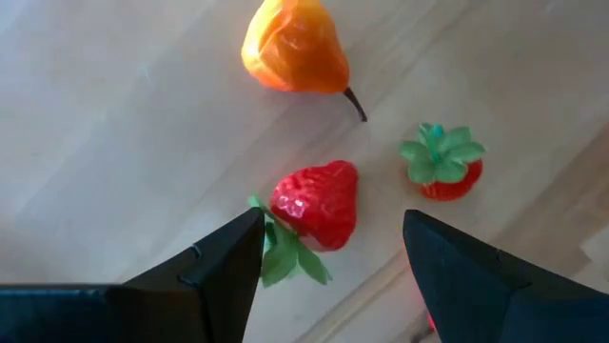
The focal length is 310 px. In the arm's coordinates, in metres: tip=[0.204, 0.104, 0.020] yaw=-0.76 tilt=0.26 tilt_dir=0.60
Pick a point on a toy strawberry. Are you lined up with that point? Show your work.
Toy strawberry: pixel (315, 204)
Spot straight below the gripper: (334, 227)
Gap right in the image: about -0.008 m
Gap up in the image: about 0.009 m
Image right, in the arm's axes = (cos(yaw), sin(yaw)) = (cos(-0.76), sin(-0.76)) = (0.725, -0.689)
Image up, in the arm's axes = (-sin(yaw), cos(yaw)) = (0.689, 0.725)
Move = gap right * image right + gap up * image up = -0.008 * (0.725, -0.689) + 0.009 * (0.689, 0.725) = (0.000, 0.012) m
Target = tip + move = (0.204, 0.104) + (0.000, 0.012) = (0.204, 0.116) m
Distance to move = sqrt(0.000^2 + 0.012^2) = 0.012 m
Lined up (within 0.02 m)? 0.012 < 0.02, so yes
